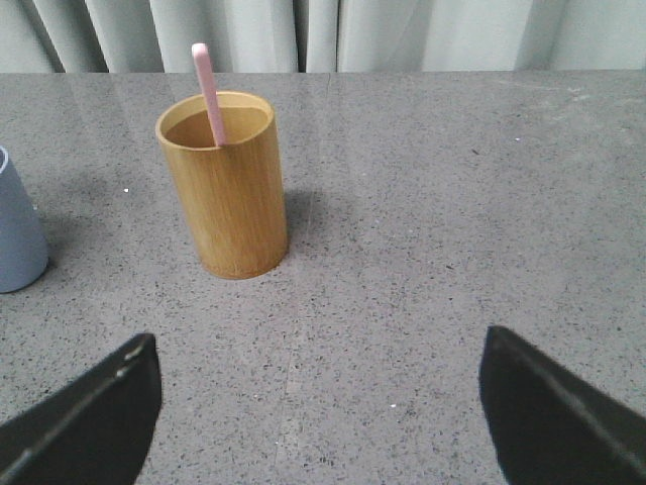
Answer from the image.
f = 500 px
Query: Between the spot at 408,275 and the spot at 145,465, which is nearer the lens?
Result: That's the spot at 145,465.
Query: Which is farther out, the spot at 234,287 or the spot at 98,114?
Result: The spot at 98,114 is further.
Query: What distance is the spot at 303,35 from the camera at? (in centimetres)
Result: About 66.7 cm.
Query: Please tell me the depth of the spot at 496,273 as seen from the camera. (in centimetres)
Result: Estimated at 40.6 cm.
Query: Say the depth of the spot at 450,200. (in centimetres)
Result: Roughly 47.6 cm from the viewpoint.
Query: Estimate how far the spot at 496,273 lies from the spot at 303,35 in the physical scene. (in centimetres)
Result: About 42.7 cm, straight-line.
